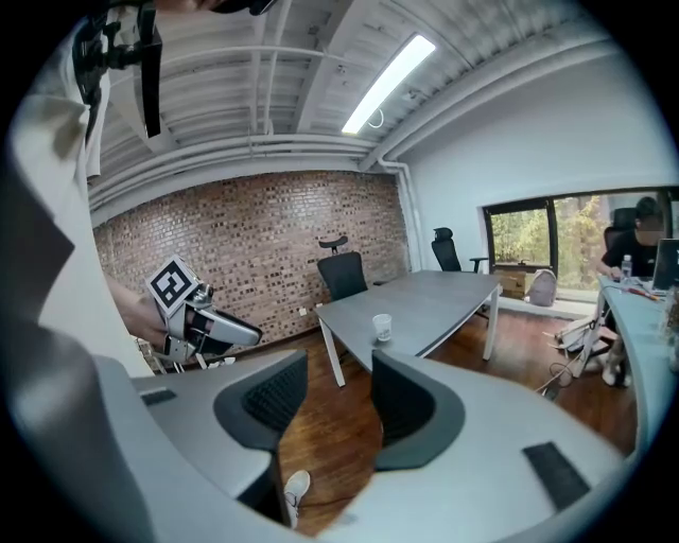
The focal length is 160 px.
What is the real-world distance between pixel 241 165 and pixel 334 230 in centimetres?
158.0

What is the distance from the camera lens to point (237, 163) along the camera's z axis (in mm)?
1678

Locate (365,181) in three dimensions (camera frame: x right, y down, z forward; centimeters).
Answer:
(38.6, -146.4, 245.4)

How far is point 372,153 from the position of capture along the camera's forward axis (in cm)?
204.1

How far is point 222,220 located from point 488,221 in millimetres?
3463

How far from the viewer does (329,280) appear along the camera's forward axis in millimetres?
1617

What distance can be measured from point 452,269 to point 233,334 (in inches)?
81.24

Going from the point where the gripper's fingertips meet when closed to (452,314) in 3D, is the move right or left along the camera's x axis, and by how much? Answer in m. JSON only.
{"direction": "right", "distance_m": 0.515}

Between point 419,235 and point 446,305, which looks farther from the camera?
point 419,235

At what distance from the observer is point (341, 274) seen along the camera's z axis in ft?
5.462

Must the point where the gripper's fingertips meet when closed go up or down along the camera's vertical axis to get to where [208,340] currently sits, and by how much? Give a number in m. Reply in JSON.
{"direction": "down", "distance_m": 0.064}

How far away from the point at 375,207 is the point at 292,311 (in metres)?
2.048

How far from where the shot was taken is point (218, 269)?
167.0cm

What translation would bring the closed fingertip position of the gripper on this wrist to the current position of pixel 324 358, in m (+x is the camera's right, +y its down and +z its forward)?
(-0.189, 0.914, 1.492)

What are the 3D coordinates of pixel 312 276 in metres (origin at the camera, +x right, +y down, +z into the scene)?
(-0.405, 0.088, 2.152)

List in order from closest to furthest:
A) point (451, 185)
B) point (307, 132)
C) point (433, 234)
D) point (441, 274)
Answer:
point (441, 274) < point (307, 132) < point (451, 185) < point (433, 234)

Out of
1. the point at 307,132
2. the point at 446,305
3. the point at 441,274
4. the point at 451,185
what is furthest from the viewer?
the point at 451,185

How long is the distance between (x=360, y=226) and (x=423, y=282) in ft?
4.935

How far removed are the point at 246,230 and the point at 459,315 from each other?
2195mm

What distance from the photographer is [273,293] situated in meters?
1.952

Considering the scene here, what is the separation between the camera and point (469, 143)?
1.398 meters

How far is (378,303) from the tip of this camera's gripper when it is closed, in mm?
912

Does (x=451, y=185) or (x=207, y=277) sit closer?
(x=207, y=277)

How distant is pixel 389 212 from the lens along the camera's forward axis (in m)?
2.627

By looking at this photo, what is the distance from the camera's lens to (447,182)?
1877 millimetres

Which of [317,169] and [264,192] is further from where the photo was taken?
[317,169]

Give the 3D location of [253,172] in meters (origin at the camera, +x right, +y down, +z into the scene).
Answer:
(-1.184, -1.296, 1.775)
